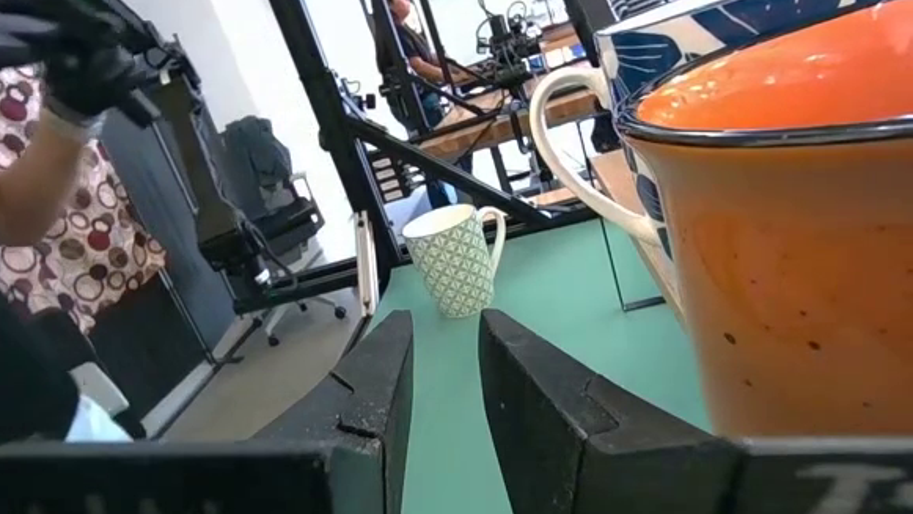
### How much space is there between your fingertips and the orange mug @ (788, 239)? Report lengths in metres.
0.060 metres

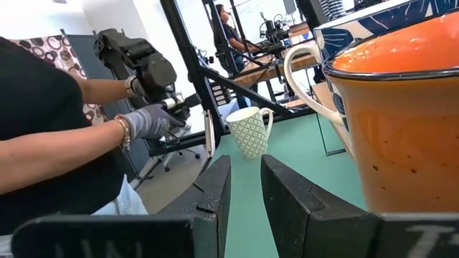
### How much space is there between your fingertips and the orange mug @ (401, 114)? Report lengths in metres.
0.062 metres

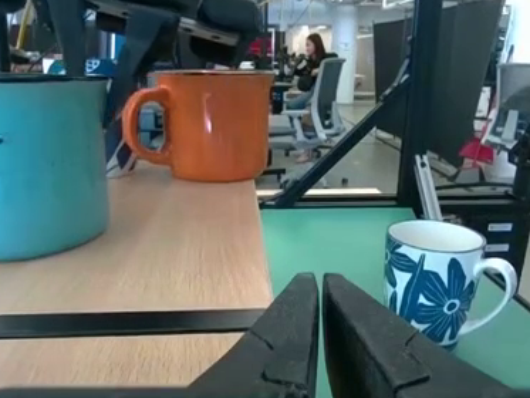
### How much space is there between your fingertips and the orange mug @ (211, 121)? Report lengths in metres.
0.313 metres

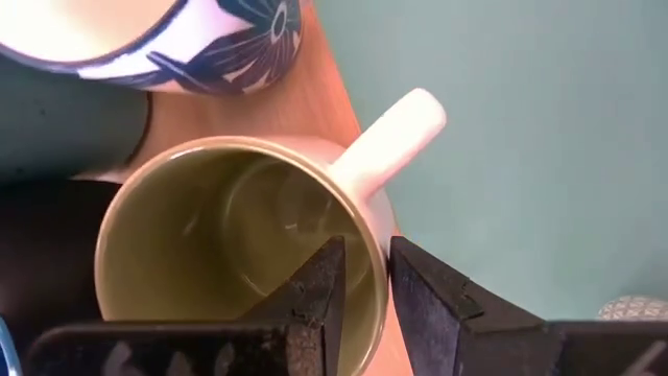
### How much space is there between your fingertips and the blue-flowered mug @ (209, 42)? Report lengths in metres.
0.077 metres

